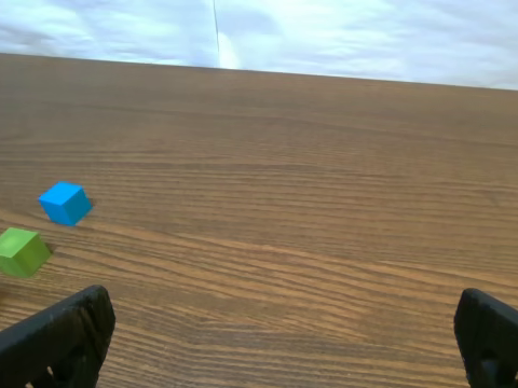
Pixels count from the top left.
(1) Would a sideways shift to the camera's left take the gripper toward or away from the small matte blue cube located at (65,203)?
Solution: Toward.
(2) With the gripper at the image centre, which of its sides is more likely to bump the small matte blue cube located at (65,203), left or right?
Solution: Left.
